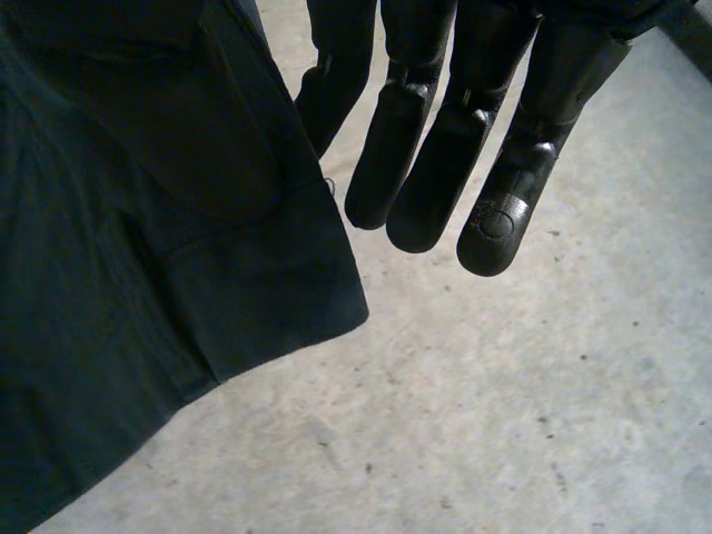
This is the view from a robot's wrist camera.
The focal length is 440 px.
Prompt: Tell me the distance between the camera and the spot at (465, 456). (in centimetres)
Response: approximately 57.0 cm

Prompt: please estimate depth for the spot at (485, 496)
(in centimetres)
Response: approximately 55.7 cm

Prompt: From where this photo was taken, how far away is the spot at (502, 439)? (in centimetres)
Response: approximately 57.4 cm

Prompt: From where this photo was taken, how far away is the spot at (602, 386)? (in centimetres)
Response: approximately 59.1 cm

Prompt: How far is the spot at (485, 496) located from the spot at (537, 507)? (in centimetres)
Response: approximately 6.7 cm

Prompt: If you stretched a string from the spot at (602, 386) straight to the spot at (450, 508), how long would it be? (in centimetres)
Response: approximately 26.3 cm

